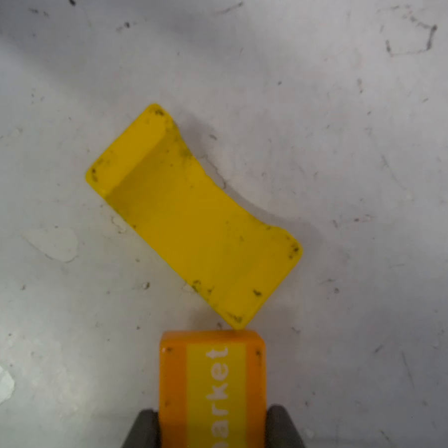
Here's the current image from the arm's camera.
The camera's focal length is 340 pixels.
The physical width of the yellow arch comes out to 0.03 m.
The scene depth at the yellow arch is 0.11 m.
The orange block lies at roughly 0.09 m from the camera.
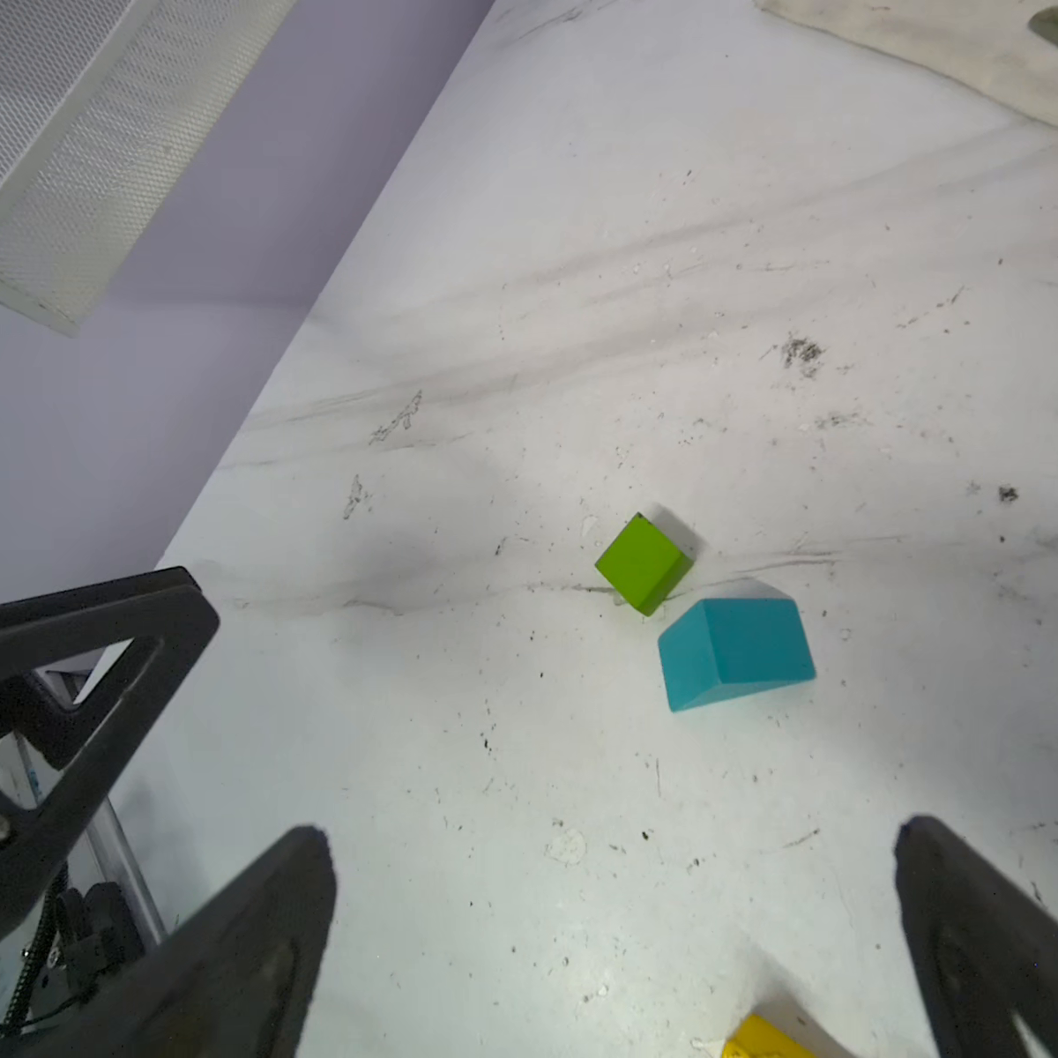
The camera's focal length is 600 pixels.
The physical width of the green cube comes out to 0.03 m.
The scene depth at the teal wedge block is 0.21 m.
The green cube lies at roughly 0.25 m from the camera.
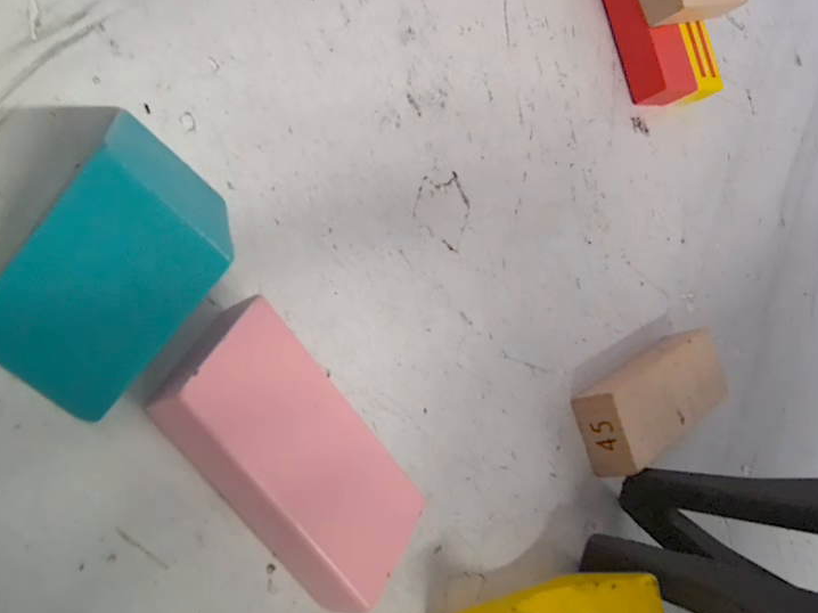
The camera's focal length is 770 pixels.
The physical width of the teal block at <97, 268> comes out to 0.03 m.
The scene depth at the teal block at <97, 268> is 0.14 m.
The pink block at <285, 450> lies at roughly 0.16 m from the camera.
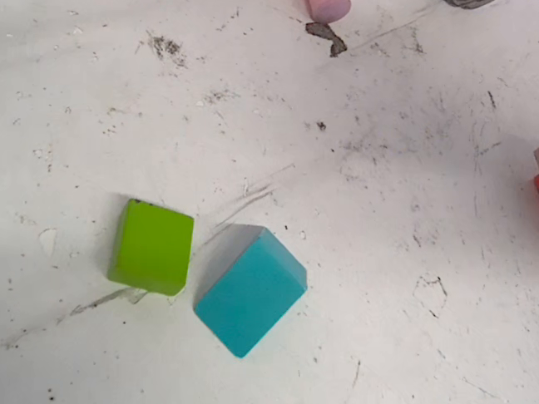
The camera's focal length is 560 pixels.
The physical width of the loose green block comes out to 0.03 m.
The scene depth at the loose green block is 0.23 m.
